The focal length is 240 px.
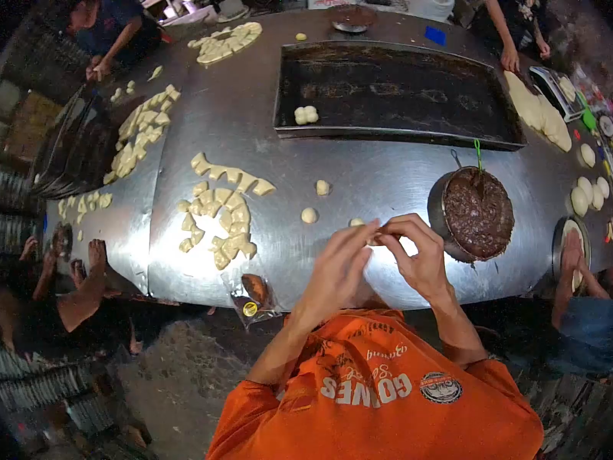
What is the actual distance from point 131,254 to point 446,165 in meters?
1.013

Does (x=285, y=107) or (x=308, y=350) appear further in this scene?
(x=285, y=107)

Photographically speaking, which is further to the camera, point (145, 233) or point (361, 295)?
point (145, 233)

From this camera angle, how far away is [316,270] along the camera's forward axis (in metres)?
0.318

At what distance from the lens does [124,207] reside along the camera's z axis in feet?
2.147

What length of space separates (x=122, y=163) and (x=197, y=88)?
399 millimetres

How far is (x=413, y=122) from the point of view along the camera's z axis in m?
0.584

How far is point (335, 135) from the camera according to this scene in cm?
60.4

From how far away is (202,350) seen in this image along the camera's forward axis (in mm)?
1396

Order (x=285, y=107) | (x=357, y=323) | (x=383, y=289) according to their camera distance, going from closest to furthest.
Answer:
(x=357, y=323)
(x=383, y=289)
(x=285, y=107)

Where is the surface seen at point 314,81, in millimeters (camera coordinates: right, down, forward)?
(22, -458, 626)

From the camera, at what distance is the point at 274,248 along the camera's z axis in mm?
574

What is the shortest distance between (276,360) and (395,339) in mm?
199

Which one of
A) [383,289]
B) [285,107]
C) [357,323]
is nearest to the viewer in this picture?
[357,323]

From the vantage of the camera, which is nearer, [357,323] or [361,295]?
[357,323]

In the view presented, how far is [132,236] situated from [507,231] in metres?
1.141

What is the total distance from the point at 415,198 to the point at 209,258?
1.821ft

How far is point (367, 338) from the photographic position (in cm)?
35.9

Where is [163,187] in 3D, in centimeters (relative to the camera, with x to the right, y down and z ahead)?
(-45.0, -13.6, 63.8)

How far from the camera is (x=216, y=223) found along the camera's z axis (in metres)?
0.591

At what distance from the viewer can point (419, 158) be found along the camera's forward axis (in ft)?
1.892

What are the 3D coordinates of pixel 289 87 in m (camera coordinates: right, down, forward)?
(-0.056, -0.437, 0.625)

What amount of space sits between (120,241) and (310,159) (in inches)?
27.45
